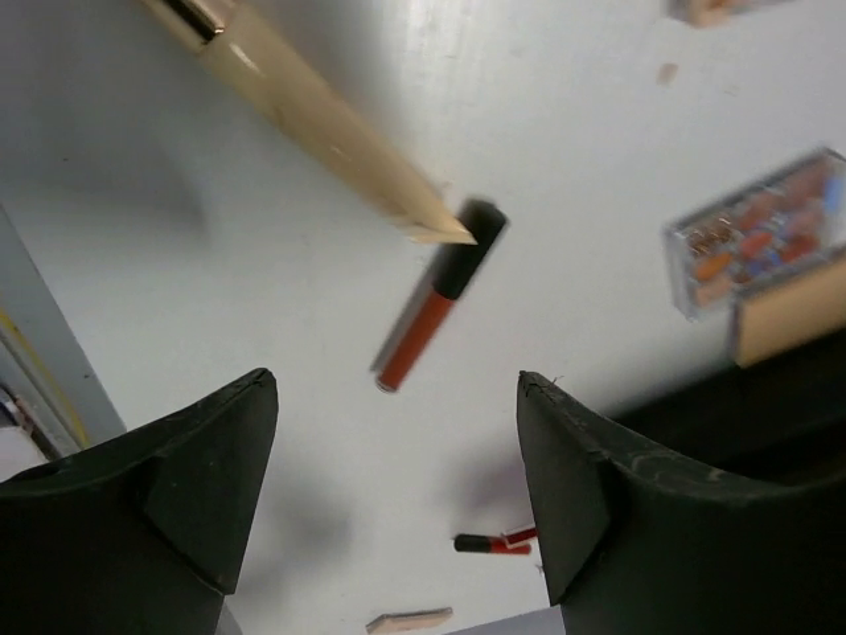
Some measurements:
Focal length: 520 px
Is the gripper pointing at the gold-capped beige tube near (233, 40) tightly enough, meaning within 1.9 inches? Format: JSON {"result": false}
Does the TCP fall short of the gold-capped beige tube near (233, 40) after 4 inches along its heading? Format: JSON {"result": false}
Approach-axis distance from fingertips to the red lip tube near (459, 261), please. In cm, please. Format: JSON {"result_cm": 6.1}
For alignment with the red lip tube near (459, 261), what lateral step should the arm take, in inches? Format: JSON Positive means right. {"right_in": 0.9}
